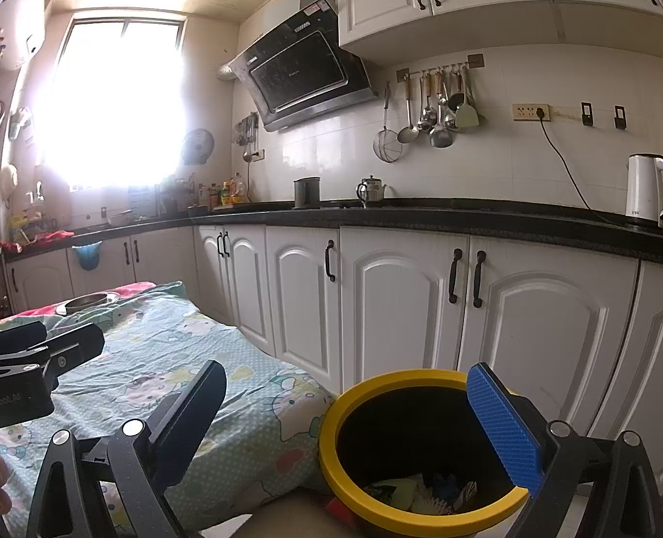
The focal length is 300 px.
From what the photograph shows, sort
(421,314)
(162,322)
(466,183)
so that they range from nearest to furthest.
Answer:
(162,322) → (421,314) → (466,183)

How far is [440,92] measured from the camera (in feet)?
3.508

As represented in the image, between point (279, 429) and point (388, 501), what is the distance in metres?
0.247

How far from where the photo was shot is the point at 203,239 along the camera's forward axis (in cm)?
162.3

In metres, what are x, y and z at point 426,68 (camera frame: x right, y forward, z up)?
(0.419, 1.092, 0.932)

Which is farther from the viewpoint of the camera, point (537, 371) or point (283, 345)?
point (283, 345)

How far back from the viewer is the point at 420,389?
0.405m

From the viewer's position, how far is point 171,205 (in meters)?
1.987

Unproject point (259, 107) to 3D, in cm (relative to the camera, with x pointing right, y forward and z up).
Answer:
(-50.2, 178.9, 110.5)

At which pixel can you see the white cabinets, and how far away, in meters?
(397, 304), 0.774 meters

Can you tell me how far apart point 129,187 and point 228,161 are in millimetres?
872

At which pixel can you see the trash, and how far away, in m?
(421, 493), 0.358 m

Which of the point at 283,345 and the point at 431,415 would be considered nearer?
the point at 431,415

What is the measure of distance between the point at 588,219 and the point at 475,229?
2.055 feet

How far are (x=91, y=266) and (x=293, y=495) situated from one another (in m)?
1.621

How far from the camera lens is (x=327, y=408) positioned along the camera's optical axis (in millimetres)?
322

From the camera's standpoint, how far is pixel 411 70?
1143 millimetres

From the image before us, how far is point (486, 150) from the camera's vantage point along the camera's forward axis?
1.007m

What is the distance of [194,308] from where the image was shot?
23.06 inches

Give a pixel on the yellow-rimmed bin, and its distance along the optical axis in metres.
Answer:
(421, 454), 0.413 metres
